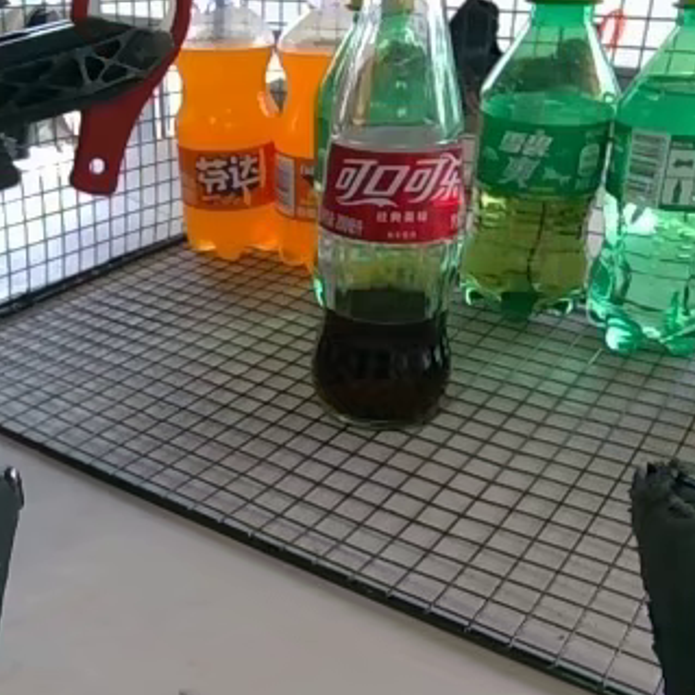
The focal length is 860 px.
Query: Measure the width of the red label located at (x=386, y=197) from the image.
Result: Around 3.1 cm, I'd say.
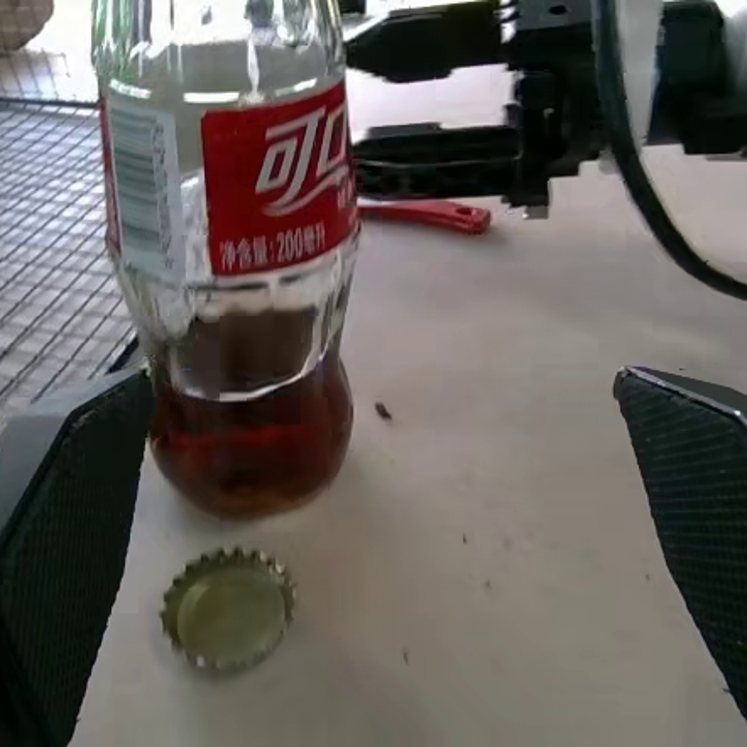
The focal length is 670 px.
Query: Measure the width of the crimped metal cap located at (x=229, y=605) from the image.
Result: Around 2.9 cm, I'd say.
